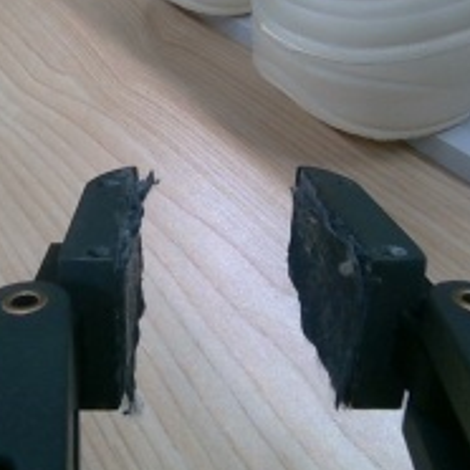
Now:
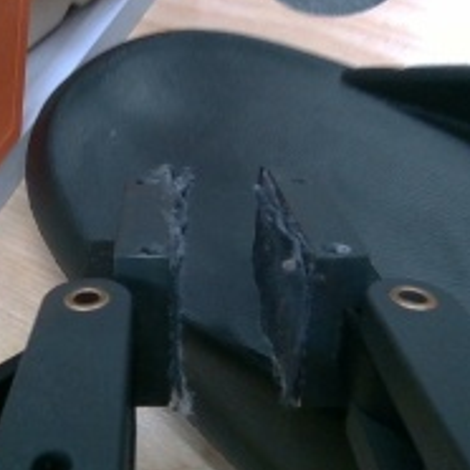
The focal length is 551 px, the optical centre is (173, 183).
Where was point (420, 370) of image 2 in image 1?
on the gripper
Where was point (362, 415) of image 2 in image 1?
on the gripper
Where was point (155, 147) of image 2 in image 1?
out of view
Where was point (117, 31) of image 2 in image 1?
out of view
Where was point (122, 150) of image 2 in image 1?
out of view
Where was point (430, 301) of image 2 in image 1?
on the gripper
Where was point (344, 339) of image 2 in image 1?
on the gripper
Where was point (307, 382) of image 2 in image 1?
on the gripper
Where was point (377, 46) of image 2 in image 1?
out of view
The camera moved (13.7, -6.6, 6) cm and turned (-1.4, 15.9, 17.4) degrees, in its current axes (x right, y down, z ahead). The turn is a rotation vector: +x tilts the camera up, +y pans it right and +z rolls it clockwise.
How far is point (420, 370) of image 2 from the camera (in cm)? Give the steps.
In image 1: it moves with the camera, so can't triangulate
Depth: about 5.7 cm
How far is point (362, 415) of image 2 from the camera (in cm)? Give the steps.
In image 1: it moves with the camera, so can't triangulate
Depth: about 7.0 cm
